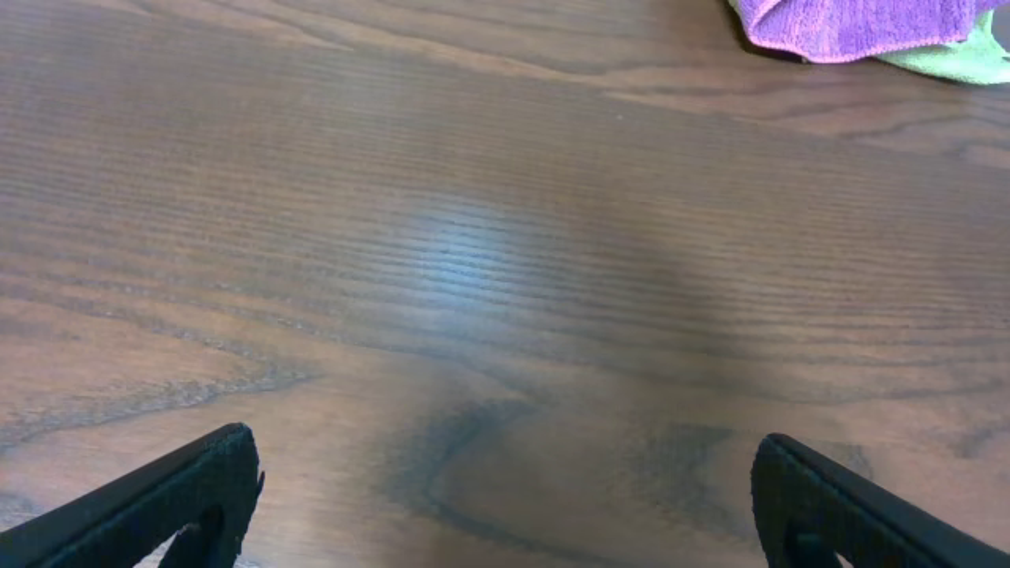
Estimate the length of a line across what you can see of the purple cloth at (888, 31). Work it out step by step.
True size ≈ 12.2 cm
Endpoints: (747, 31), (968, 31)
Size in pixels = 968 - 747 = 221 px
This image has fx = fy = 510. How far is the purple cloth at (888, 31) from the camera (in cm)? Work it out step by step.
Distance from the camera = focal length × true size / size in pixels = 510 × 12.2 / 221 = 28.2 cm
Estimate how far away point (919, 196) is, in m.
0.279
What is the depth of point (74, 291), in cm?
19.0
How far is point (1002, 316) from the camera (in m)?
0.245
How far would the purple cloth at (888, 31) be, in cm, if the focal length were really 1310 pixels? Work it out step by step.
Distance from the camera = focal length × true size / size in pixels = 1310 × 12.2 / 221 = 72.3 cm
